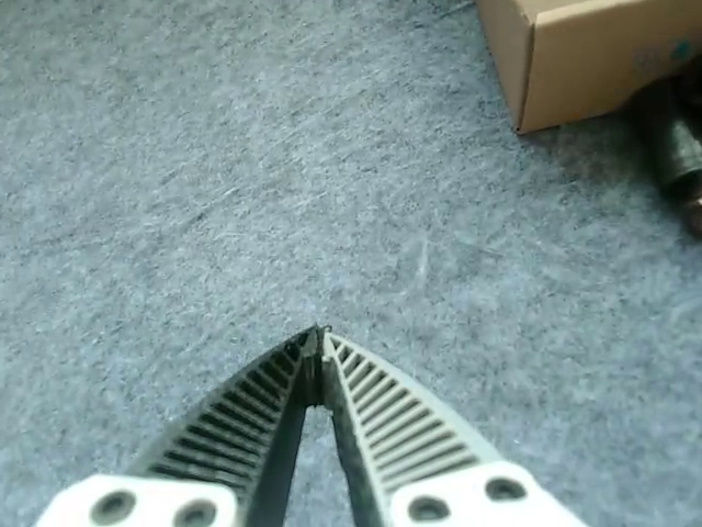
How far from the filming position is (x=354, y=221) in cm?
18.7

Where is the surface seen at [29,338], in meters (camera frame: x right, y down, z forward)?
(-0.132, 0.031, 0.203)

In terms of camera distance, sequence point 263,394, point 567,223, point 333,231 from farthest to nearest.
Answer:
point 333,231 → point 567,223 → point 263,394

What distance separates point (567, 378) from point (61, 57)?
0.935 ft

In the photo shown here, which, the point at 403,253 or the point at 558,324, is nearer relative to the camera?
the point at 558,324

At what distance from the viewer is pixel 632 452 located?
0.460 feet

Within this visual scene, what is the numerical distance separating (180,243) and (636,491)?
0.581 feet

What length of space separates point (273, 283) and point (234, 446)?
0.329ft

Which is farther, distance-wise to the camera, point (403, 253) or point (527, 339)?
point (403, 253)

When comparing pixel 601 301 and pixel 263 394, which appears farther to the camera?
pixel 601 301

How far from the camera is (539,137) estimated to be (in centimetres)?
18.2

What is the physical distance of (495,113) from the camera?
19.0 cm

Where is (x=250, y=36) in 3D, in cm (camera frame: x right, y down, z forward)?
(-4.7, -10.7, 23.5)

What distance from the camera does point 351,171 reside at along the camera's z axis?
0.196 metres

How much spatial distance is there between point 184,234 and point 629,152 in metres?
0.169

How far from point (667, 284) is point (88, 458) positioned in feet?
0.669

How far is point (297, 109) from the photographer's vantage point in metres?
0.213

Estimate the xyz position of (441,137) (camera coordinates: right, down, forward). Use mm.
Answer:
(35, -49, 192)

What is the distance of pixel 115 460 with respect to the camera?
0.176 m

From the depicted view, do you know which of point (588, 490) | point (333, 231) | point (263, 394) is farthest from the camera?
point (333, 231)

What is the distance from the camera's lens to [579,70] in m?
0.155

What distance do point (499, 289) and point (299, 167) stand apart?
0.304ft

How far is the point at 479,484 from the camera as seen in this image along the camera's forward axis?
0.250ft
